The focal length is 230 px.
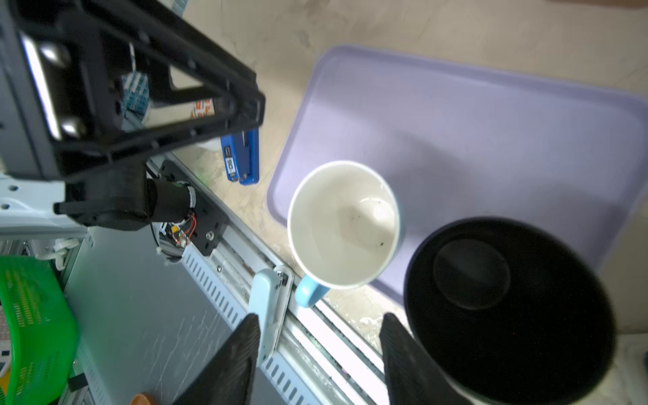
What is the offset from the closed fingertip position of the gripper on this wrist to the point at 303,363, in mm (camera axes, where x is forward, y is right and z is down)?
(183, -19, 136)

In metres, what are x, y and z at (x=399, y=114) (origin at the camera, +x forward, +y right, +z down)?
(0.247, 0.085, -0.086)

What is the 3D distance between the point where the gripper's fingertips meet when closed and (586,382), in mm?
124

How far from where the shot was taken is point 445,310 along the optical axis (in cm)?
19.4

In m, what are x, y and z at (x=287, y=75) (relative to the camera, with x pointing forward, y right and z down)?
(0.323, -0.046, -0.165)

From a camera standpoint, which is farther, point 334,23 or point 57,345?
point 57,345

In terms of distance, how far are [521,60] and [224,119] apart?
26.0 centimetres

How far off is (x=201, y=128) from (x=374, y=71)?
0.741 ft

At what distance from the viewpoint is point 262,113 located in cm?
10.8

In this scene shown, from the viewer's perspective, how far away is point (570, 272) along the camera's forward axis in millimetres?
114

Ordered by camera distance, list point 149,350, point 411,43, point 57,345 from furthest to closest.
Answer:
point 57,345, point 149,350, point 411,43

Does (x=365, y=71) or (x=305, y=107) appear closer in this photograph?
(x=365, y=71)

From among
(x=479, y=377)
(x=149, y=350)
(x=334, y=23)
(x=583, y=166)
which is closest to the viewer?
(x=479, y=377)

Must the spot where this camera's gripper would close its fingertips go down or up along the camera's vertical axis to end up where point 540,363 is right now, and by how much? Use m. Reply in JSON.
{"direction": "down", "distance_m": 0.033}

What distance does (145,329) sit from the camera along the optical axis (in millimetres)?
420

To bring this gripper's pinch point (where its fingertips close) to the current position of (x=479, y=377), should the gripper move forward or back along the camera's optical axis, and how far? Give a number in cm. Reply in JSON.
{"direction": "forward", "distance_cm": 3.4}

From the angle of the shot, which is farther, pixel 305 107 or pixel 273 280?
pixel 305 107

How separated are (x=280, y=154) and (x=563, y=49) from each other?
287 mm

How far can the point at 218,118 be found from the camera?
101mm

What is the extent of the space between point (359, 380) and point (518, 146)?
26.5cm

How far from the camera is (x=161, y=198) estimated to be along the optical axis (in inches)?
13.09

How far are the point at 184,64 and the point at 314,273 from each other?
0.13 meters

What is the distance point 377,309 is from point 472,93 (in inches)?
8.79

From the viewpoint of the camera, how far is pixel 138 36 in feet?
0.25

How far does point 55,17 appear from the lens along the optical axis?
0.07m

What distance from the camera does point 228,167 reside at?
0.31 m

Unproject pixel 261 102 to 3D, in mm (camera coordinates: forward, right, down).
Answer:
(105, -27, -42)
